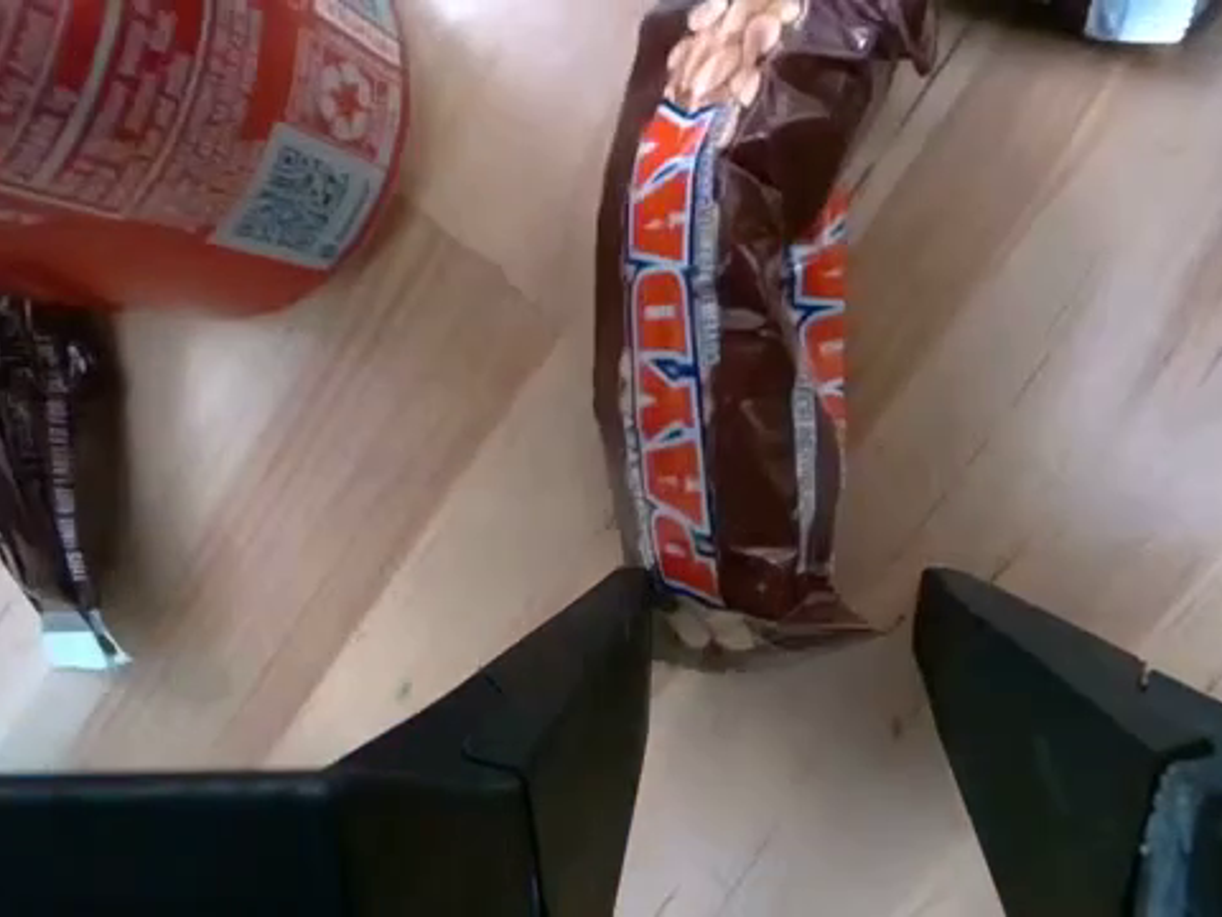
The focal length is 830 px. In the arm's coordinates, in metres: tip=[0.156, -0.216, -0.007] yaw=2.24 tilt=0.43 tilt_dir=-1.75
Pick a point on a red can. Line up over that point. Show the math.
Red can: pixel (148, 143)
Going straight down, the gripper lands at: (800, 599)
Gap right in the picture ~ -0.063 m
Gap up in the picture ~ 0.052 m
Picture right, in the arm's axes = (cos(yaw), sin(yaw)) = (cos(2.24), sin(2.24)) = (-0.620, 0.784)
Picture up, in the arm's axes = (-sin(yaw), cos(yaw)) = (-0.784, -0.620)
Move = gap right * picture right + gap up * picture up = -0.063 * (-0.620, 0.784) + 0.052 * (-0.784, -0.620) = (-0.002, -0.082) m
Target = tip + move = (0.156, -0.216) + (-0.002, -0.082) = (0.154, -0.298) m
Distance to move = sqrt((-0.002)**2 + (-0.082)**2) = 0.082 m
Lined up to begin with (within 0.02 m)? 0.082 >= 0.02, so no
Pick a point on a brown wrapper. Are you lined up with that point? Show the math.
Brown wrapper: pixel (759, 72)
Going straight down, the gripper lands at: (800, 599)
Gap right in the picture ~ -0.001 m
Gap up in the picture ~ 0.060 m
Picture right, in the arm's axes = (cos(yaw), sin(yaw)) = (cos(2.24), sin(2.24)) = (-0.620, 0.784)
Picture up, in the arm's axes = (-sin(yaw), cos(yaw)) = (-0.784, -0.620)
Move = gap right * picture right + gap up * picture up = -0.001 * (-0.620, 0.784) + 0.060 * (-0.784, -0.620) = (-0.046, -0.038) m
Target = tip + move = (0.156, -0.216) + (-0.046, -0.038) = (0.110, -0.254) m
Distance to move = sqrt((-0.046)**2 + (-0.038)**2) = 0.060 m
Lined up (within 0.02 m)? 0.060 >= 0.02, so no
